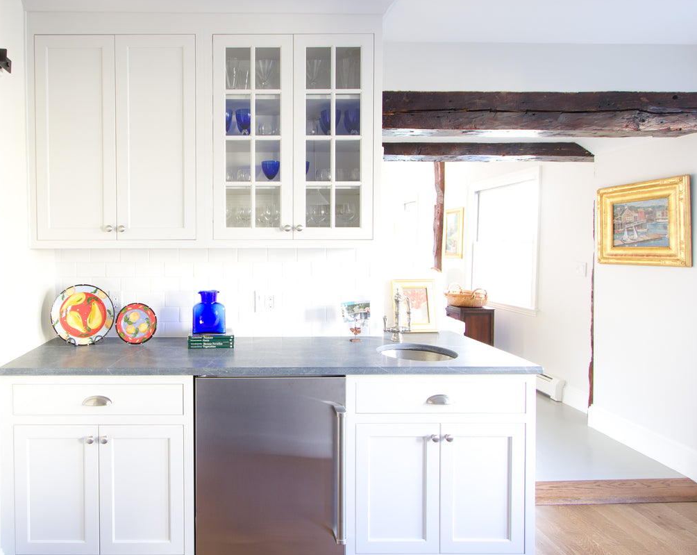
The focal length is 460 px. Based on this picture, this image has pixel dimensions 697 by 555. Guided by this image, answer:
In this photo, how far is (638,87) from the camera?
2.71 metres

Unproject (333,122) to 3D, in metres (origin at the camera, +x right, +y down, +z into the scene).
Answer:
(-0.07, -0.72, 2.16)

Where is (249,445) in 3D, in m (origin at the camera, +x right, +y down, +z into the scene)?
(-0.39, 0.66, 1.84)

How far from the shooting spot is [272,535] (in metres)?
1.85

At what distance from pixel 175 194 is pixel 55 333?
0.99 metres

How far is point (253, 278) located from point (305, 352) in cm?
58

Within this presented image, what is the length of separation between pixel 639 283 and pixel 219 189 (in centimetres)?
295

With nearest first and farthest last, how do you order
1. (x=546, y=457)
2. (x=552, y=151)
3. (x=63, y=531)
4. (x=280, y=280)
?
(x=63, y=531), (x=280, y=280), (x=546, y=457), (x=552, y=151)

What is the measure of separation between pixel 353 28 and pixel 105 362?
71.3 inches

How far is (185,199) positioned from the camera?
211 centimetres

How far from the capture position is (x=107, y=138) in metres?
2.09

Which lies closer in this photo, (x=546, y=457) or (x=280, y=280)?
(x=280, y=280)

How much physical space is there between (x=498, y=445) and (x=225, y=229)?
150 centimetres

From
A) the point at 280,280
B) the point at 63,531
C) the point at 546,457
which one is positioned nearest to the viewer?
the point at 63,531

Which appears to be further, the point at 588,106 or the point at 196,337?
the point at 588,106

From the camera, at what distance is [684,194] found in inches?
115

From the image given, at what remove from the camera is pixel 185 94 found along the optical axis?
6.88 ft

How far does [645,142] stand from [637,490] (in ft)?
7.45

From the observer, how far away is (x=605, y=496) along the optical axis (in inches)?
104

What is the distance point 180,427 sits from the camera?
6.02 feet

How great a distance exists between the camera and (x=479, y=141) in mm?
4033

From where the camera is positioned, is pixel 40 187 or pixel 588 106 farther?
pixel 588 106

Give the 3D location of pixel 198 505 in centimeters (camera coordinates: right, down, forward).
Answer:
(-59, 90, 184)
